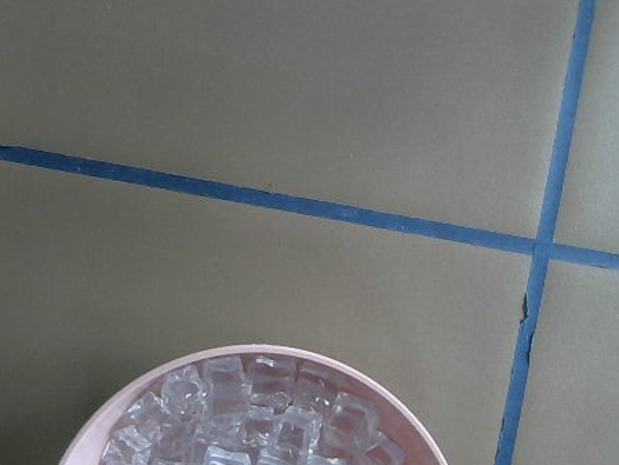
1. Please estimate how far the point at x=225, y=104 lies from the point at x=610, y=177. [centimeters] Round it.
~24 cm
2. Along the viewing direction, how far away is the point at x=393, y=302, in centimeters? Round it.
Roughly 40 cm.
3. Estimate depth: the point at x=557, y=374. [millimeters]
The camera is 408 mm from the point at x=557, y=374.
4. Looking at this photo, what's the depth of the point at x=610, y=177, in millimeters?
Its depth is about 408 mm.
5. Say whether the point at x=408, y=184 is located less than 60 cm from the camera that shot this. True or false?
true
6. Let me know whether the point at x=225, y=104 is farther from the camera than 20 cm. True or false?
true
